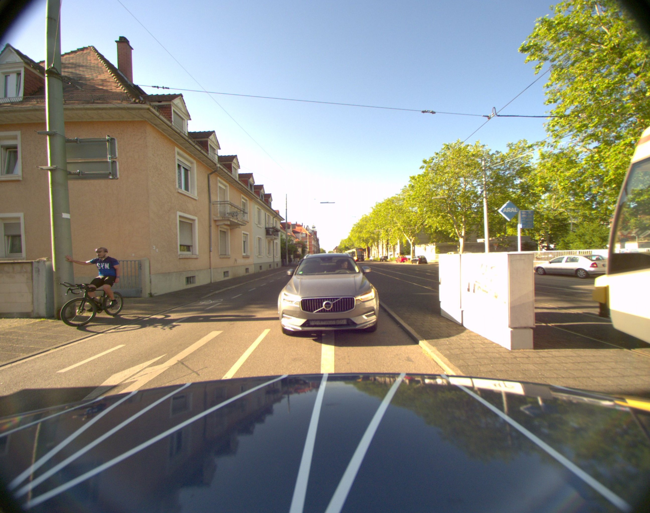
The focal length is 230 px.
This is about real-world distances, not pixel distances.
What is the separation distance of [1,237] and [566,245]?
42035 mm

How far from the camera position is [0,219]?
30.3 ft

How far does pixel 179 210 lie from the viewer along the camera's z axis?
11254 millimetres

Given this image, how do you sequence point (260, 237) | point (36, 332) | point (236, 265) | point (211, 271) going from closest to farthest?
1. point (36, 332)
2. point (211, 271)
3. point (236, 265)
4. point (260, 237)

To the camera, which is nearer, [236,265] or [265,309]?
[265,309]

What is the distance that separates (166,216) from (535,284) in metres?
12.6

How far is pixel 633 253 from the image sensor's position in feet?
9.34

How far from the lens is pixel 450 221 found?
109ft

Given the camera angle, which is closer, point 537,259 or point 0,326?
point 0,326

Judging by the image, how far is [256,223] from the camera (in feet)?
75.4

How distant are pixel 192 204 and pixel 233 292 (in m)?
5.26

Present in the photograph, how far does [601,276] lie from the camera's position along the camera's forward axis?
314 centimetres

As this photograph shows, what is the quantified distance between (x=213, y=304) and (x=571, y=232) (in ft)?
113

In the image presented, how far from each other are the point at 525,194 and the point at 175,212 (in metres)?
32.6

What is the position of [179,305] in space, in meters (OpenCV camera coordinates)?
(-5.56, 1.76, 8.62)

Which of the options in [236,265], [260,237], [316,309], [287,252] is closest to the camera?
[316,309]

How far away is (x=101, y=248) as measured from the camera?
364 inches

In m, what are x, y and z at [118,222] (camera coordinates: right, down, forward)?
(-8.40, -1.49, 9.21)

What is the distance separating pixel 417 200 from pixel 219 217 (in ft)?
71.6

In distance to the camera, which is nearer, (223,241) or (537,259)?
(223,241)

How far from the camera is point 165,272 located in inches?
401

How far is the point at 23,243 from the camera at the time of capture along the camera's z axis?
9228 mm

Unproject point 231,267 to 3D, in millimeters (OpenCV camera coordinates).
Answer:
(-7098, 641, 17020)
